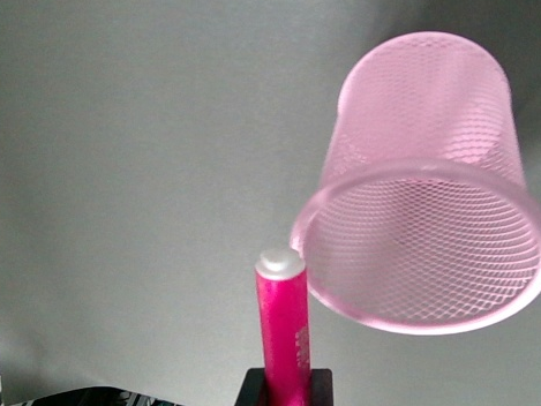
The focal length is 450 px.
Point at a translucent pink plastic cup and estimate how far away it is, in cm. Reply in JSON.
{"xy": [421, 237], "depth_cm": 19.9}
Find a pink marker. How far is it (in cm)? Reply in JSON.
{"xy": [280, 268], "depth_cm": 11.8}
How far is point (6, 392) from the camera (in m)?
0.53
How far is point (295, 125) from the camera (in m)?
0.24
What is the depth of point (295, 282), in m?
0.12
